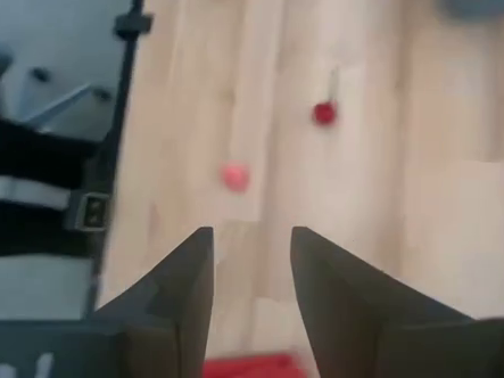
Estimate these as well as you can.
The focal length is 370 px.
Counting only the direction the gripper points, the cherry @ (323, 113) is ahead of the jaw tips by 27.7 centimetres.
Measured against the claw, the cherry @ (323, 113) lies right.
